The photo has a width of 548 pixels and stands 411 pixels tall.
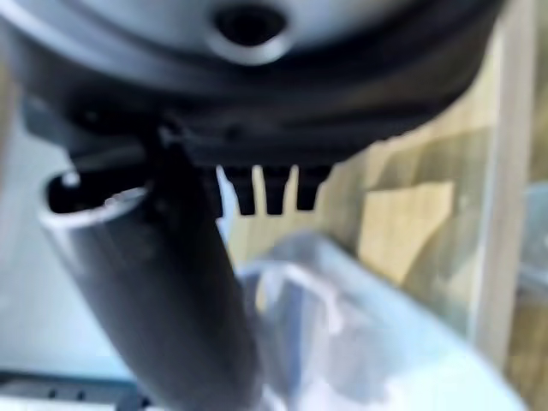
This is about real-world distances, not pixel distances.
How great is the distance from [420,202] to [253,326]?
10.9cm

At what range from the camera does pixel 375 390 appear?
0.389 feet

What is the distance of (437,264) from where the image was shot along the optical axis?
4.24 inches

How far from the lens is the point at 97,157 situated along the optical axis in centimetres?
6.1

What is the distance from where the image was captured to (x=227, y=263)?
89mm

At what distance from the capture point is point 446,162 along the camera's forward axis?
11.0 cm

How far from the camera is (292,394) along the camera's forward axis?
141 millimetres

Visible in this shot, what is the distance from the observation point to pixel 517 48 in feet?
0.33

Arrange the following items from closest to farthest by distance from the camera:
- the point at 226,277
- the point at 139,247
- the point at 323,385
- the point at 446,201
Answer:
1. the point at 139,247
2. the point at 226,277
3. the point at 446,201
4. the point at 323,385

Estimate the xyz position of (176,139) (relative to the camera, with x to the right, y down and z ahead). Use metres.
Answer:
(-0.023, -0.018, 0.062)

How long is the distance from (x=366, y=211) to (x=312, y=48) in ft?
0.38

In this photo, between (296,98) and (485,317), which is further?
(485,317)

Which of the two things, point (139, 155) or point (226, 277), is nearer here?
point (139, 155)

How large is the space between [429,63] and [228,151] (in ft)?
0.15

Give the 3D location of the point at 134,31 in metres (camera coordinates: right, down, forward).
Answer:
(-0.022, -0.029, 0.042)

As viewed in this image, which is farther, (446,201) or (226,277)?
(446,201)

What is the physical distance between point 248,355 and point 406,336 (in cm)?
6.9

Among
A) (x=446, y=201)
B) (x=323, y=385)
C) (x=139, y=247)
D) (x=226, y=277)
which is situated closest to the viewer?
(x=139, y=247)

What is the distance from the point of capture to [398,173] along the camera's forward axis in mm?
130

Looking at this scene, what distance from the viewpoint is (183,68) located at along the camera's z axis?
0.149 ft

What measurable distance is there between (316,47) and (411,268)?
0.345 feet

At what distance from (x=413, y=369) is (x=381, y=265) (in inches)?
1.78

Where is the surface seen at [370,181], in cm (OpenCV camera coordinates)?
(5.5, -1.8, 14.7)
